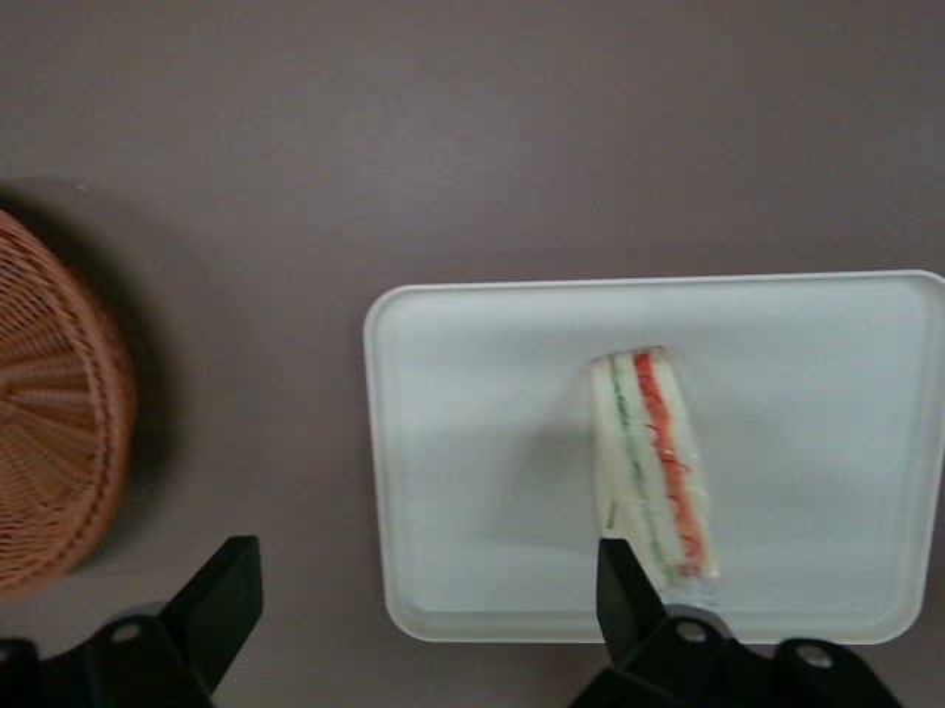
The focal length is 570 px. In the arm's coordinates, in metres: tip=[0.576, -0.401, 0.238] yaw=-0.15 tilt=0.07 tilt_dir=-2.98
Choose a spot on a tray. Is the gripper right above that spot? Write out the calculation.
Tray: at (488, 384)
Where the gripper would land: (479, 375)
Offset right in the picture ~ 0.006 m
Offset up in the picture ~ -0.006 m
Picture right, in the arm's axes = (cos(yaw), sin(yaw)) = (cos(-0.15), sin(-0.15)) = (0.989, -0.149)
Picture up, in the arm's axes = (-sin(yaw), cos(yaw)) = (0.149, 0.989)
Move = offset right * picture right + offset up * picture up = 0.006 * (0.989, -0.149) + (-0.006) * (0.149, 0.989) = (0.005, -0.007) m
Goal = tip + move = (0.576, -0.401) + (0.005, -0.007) = (0.581, -0.408) m
Distance to move = sqrt(0.005**2 + (-0.007)**2) = 0.009 m
Lined up (within 0.02 m)? 0.009 < 0.02, so yes
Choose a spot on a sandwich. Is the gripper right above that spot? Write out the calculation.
Sandwich: at (657, 465)
Where the gripper would land: (479, 375)
Offset right in the picture ~ 0.107 m
Offset up in the picture ~ -0.041 m
Picture right, in the arm's axes = (cos(yaw), sin(yaw)) = (cos(-0.15), sin(-0.15)) = (0.989, -0.149)
Picture up, in the arm's axes = (-sin(yaw), cos(yaw)) = (0.149, 0.989)
Move = offset right * picture right + offset up * picture up = 0.107 * (0.989, -0.149) + (-0.041) * (0.149, 0.989) = (0.100, -0.056) m
Goal = tip + move = (0.576, -0.401) + (0.100, -0.056) = (0.676, -0.457) m
Distance to move = sqrt(0.100**2 + (-0.056)**2) = 0.115 m
Lined up (within 0.02 m)? 0.115 >= 0.02, so no
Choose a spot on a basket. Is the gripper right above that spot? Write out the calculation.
Basket: at (52, 428)
Where the gripper would land: (479, 375)
Offset right in the picture ~ -0.304 m
Offset up in the picture ~ -0.036 m
Picture right, in the arm's axes = (cos(yaw), sin(yaw)) = (cos(-0.15), sin(-0.15)) = (0.989, -0.149)
Picture up, in the arm's axes = (-sin(yaw), cos(yaw)) = (0.149, 0.989)
Move = offset right * picture right + offset up * picture up = -0.304 * (0.989, -0.149) + (-0.036) * (0.149, 0.989) = (-0.306, 0.010) m
Goal = tip + move = (0.576, -0.401) + (-0.306, 0.010) = (0.270, -0.391) m
Distance to move = sqrt((-0.306)**2 + 0.010**2) = 0.306 m
Lined up (within 0.02 m)? 0.306 >= 0.02, so no
